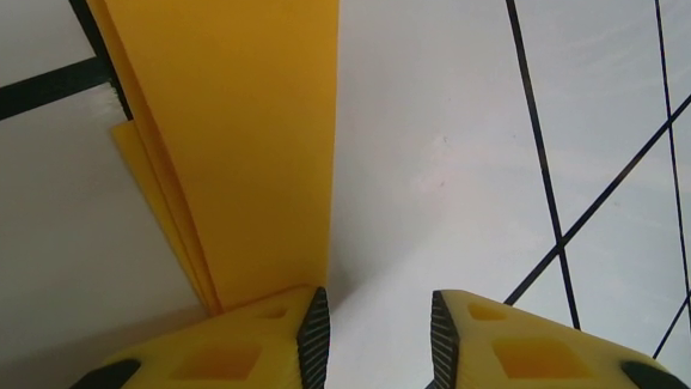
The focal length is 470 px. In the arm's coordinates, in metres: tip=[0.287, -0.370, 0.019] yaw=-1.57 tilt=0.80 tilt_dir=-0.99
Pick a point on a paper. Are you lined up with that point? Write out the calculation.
Paper: at (230, 64)
Where the gripper would land if lowered vertically: (346, 294)
Offset right in the picture ≈ -0.026 m
Offset up in the picture ≈ 0.047 m
Picture right, in the arm's axes = (cos(yaw), sin(yaw)) = (cos(-1.57), sin(-1.57)) = (0.001, -1.000)
Picture up, in the arm's axes = (-sin(yaw), cos(yaw)) = (1.000, 0.001)
Move = offset right × picture right + offset up × picture up = -0.026 × (0.001, -1.000) + 0.047 × (1.000, 0.001) = (0.047, 0.026) m
Goal = tip + move = (0.287, -0.370) + (0.047, 0.026) = (0.334, -0.344) m
Length of the move = √(0.047² + 0.026²) = 0.054 m
Lined up (within 0.02 m)? 0.054 ≥ 0.02, so no
